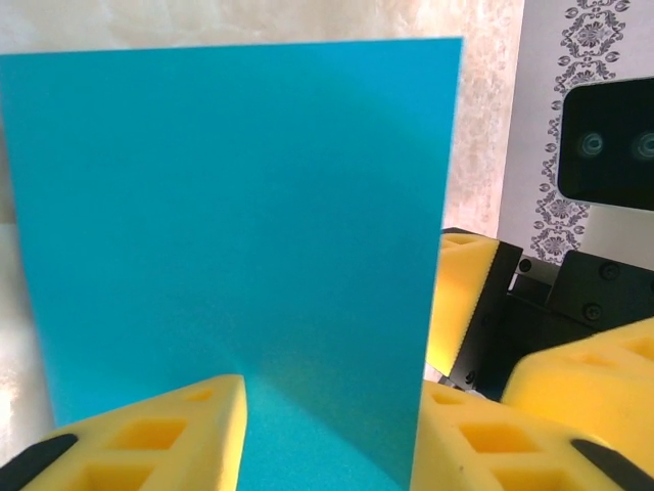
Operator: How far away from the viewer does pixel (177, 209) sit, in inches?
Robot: 3.4 in
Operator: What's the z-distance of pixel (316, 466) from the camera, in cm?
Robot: 9.0 cm
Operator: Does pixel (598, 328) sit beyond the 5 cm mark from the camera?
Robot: Yes
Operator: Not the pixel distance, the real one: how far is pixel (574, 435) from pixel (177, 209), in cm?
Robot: 8.5 cm
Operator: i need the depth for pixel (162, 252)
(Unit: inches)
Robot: 3.5 in
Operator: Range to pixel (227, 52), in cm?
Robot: 7.4 cm
